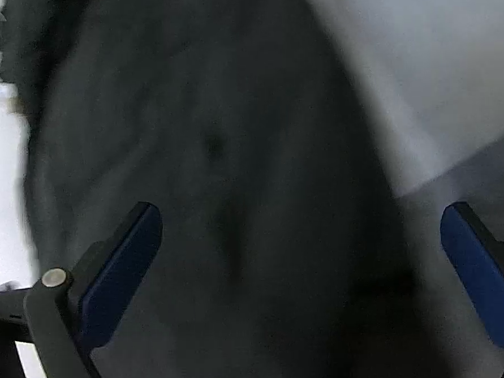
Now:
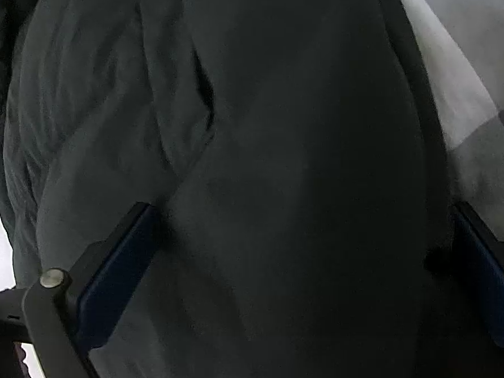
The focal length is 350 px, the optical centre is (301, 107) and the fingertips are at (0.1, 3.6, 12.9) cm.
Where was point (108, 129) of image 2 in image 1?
[138, 170]
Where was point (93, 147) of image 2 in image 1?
[123, 184]
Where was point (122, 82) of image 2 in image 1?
[151, 134]
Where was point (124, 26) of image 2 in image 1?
[153, 86]
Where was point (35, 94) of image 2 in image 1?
[71, 133]
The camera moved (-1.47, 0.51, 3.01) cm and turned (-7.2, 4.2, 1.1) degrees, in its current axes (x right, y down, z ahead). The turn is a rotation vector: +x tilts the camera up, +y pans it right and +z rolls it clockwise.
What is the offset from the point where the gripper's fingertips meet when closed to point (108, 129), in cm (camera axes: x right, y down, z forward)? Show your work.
Same point in image 1: (138, 170)
Lens distortion: too large to triangulate
Depth by eye ≈ 13.3 cm
Right of the camera ≈ -8.2 cm
Down from the camera ≈ 1.0 cm
From the fingertips = (right, down, depth) − fingertips = (-8.2, 1.0, 13.3) − (0.1, 3.6, 12.9) = (-8.3, -2.6, 0.4) cm
Between the fingers? no
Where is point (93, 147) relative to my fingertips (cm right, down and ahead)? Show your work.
Same point in image 1: (123, 184)
Lens distortion: too large to triangulate
Depth by eye ≈ 13.4 cm
Right of the camera ≈ -9.2 cm
Down from the camera ≈ 1.8 cm
From the fingertips = (right, down, depth) − fingertips = (-9.2, 1.8, 13.4) − (0.1, 3.6, 12.9) = (-9.3, -1.8, 0.5) cm
Between the fingers? no
